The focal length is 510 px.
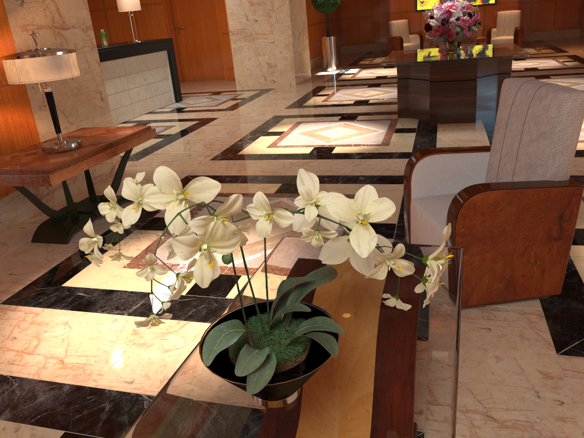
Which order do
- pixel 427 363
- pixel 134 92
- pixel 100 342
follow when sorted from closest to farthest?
pixel 427 363 < pixel 100 342 < pixel 134 92

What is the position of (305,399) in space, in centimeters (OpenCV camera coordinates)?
(3, 48, 122)

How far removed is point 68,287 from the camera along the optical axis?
2.92 metres

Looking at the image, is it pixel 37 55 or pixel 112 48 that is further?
pixel 112 48

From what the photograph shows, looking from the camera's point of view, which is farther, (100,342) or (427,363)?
(100,342)

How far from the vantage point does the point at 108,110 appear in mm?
5074

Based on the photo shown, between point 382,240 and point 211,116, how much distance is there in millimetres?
6943

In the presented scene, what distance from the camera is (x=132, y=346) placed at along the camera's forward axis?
7.62 ft

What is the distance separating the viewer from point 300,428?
3.73ft

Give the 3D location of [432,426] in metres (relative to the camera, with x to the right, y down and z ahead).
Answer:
(0.31, 0.50, 1.11)

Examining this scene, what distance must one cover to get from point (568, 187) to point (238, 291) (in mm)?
1668

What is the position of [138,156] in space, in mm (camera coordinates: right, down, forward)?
(-1750, -481, 5755)

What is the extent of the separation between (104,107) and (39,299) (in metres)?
2.68

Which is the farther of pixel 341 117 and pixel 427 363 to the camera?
pixel 341 117

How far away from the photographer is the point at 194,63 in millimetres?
12463

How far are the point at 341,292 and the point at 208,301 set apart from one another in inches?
45.6

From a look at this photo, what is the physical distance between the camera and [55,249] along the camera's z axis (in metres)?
3.46

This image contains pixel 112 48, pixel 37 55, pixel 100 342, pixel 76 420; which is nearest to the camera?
pixel 76 420

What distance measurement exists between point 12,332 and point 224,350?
1.79 m

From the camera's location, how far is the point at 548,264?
7.47ft

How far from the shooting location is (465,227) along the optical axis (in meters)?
2.18

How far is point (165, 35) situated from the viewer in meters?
12.0

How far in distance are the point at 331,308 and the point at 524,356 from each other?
0.96 meters
